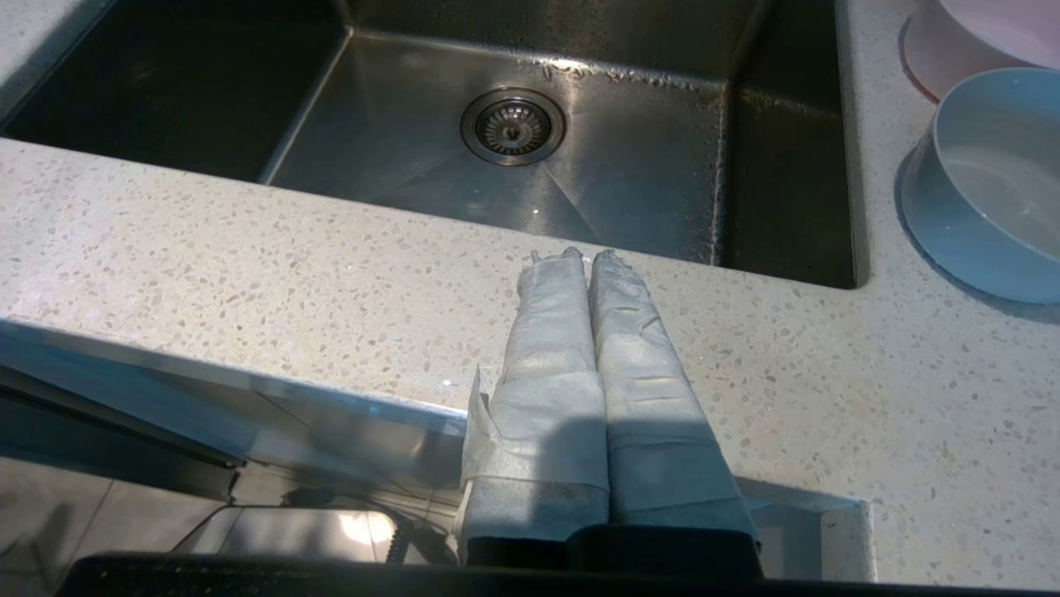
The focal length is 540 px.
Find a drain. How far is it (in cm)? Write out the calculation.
Position in the image: (513, 118)
Edge pixels: (460, 126), (564, 126)
Size in pixels = 564 - 460 = 104 px
Actual size: about 11.6 cm
Depth = focal length * actual size / size in pixels = 540 * 11.6 / 104 = 60.2 cm
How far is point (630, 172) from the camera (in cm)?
57.3
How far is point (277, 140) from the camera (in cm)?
57.0
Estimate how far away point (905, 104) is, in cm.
31.7
